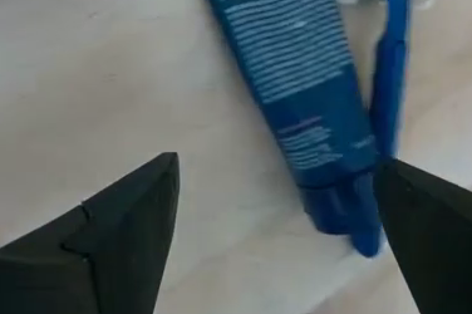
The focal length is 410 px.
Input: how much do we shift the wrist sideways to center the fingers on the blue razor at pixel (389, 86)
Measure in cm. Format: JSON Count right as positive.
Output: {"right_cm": 4.4}
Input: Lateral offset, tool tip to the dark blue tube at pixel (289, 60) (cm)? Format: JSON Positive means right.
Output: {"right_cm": 0.6}
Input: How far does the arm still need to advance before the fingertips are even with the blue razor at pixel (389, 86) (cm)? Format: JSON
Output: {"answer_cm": 4.5}
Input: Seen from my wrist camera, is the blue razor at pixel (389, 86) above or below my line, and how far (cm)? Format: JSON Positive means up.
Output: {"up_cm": 1.0}
